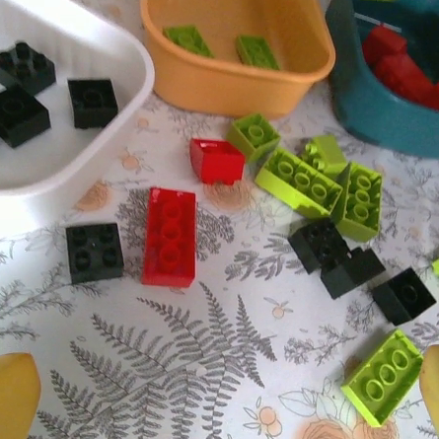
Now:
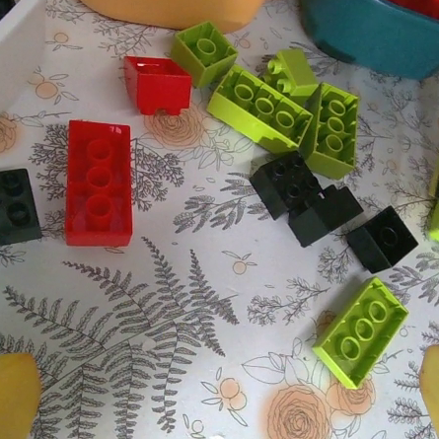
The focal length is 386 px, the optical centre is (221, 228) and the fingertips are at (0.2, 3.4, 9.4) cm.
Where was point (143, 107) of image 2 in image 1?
[205, 178]
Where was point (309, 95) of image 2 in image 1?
[339, 171]
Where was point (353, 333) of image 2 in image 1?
[377, 376]
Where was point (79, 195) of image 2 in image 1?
[154, 245]
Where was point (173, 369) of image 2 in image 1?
[220, 394]
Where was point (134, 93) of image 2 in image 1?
[198, 167]
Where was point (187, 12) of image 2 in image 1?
[241, 104]
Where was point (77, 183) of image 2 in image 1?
[153, 236]
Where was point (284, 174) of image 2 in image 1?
[318, 236]
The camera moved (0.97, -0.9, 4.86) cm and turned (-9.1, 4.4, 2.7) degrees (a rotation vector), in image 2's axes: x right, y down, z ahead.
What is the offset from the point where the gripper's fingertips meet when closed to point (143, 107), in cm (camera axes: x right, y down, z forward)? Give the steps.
In image 1: (205, 178)
Lens distortion: small
With the camera's turn undone = (205, 178) rotated by (9.1, -4.4, -2.7) degrees = (170, 115)
Parallax in x = 170 − 143 = 27 px
Pixels from centre = 170 − 221 = -51 px
Depth = (focal length × move right − pixels from centre × move ahead) / parallax = (386 × 0.97 − (-51) × 4.86) / 27 = (374.42 − (-247.86)) / 27 = 622.28 / 27 = 23.0 cm
Right of the camera = (x − centre x) × depth / focal length = (143 − 221) × 23.0 / 386 = -4.6 cm
Down from the camera = (y − centre y) × depth / focal length = (107 − 228) × 23.0 / 386 = -7.2 cm
Offset = (right, down, depth) − fingertips = (-4.6, -7.2, 23.0) − (0.2, 3.4, 9.4) = (-4.8, -10.6, 13.6) cm
Between the fingers? no
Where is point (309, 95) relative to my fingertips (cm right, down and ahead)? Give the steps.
In image 1: (339, 171)
Lens distortion: small
With the camera's turn undone = (339, 171) rotated by (9.1, -4.4, -2.7) degrees = (307, 103)
Parallax in y = 103 − 95 = 8 px, too small to triangulate
Estimated depth ≈ 26.5 cm
Right of the camera = (x − centre x) × depth / focal length = (309 − 221) × 26.5 / 386 = 6.0 cm
Down from the camera = (y − centre y) × depth / focal length = (95 − 228) × 26.5 / 386 = -9.1 cm
Offset = (right, down, depth) − fingertips = (6.0, -9.1, 26.5) − (0.2, 3.4, 9.4) = (5.8, -12.5, 17.1) cm
Between the fingers? no
